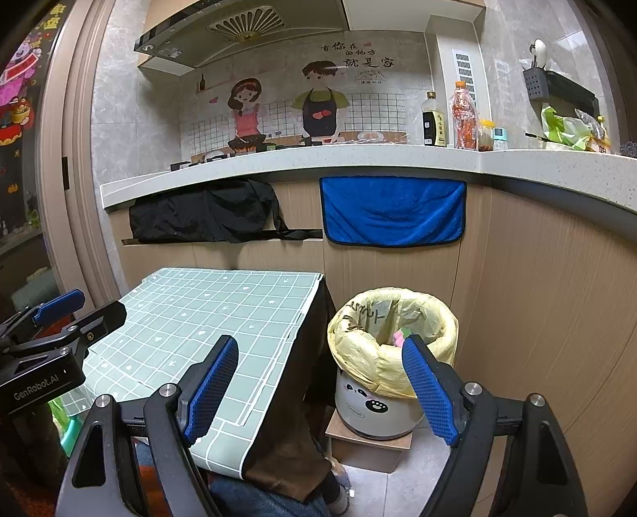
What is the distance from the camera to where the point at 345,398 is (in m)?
0.469

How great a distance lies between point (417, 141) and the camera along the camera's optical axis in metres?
0.995

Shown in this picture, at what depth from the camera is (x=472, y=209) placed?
53.7 centimetres

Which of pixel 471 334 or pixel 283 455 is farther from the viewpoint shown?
pixel 471 334

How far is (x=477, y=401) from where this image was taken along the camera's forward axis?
6.1cm

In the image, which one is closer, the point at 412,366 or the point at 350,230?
the point at 412,366

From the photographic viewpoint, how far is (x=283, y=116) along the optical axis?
1081 millimetres

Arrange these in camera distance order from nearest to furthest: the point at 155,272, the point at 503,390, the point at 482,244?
the point at 503,390 < the point at 482,244 < the point at 155,272

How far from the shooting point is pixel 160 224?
29.09 inches

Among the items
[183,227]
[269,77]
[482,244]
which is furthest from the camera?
[269,77]

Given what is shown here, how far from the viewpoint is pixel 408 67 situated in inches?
34.00

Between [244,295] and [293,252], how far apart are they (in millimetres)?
182

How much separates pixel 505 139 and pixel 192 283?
1.077 meters

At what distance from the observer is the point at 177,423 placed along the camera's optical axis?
2.28 inches

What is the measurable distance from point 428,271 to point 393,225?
0.526 ft

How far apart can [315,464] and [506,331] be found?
43.2 cm

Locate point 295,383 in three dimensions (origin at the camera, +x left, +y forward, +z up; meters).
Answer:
(0.040, 0.400, -0.220)

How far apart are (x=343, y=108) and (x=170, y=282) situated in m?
1.020

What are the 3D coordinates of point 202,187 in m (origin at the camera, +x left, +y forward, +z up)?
(0.344, 0.671, 0.214)

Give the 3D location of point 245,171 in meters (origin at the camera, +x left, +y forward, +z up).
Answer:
(0.191, 0.607, 0.230)

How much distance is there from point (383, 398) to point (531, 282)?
338 mm

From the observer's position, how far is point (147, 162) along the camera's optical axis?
39.59 inches

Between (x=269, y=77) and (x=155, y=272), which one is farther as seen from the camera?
(x=269, y=77)
